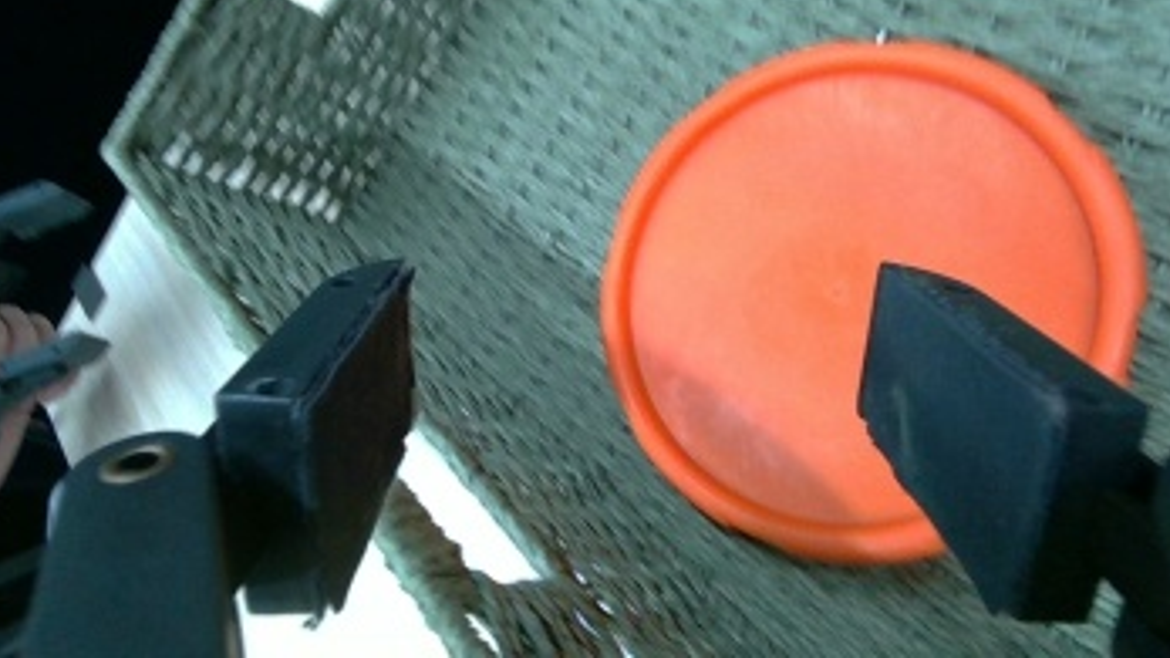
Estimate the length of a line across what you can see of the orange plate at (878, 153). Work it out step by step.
True span ≈ 14.9 cm
Edge pixels: (664, 473), (1055, 110)
Span in the image = √((1055 - 664)² + (473 - 110)²) = 534 px
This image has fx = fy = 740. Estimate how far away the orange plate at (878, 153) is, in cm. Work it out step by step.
Distance = focal length · true span / span in the image = 740 · 14.9 / 534 = 20.6 cm
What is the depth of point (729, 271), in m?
0.23
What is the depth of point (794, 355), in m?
0.22
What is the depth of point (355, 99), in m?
0.34
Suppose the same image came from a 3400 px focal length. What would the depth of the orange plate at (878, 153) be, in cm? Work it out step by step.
Distance = focal length · true span / span in the image = 3400 · 14.9 / 534 = 94.9 cm
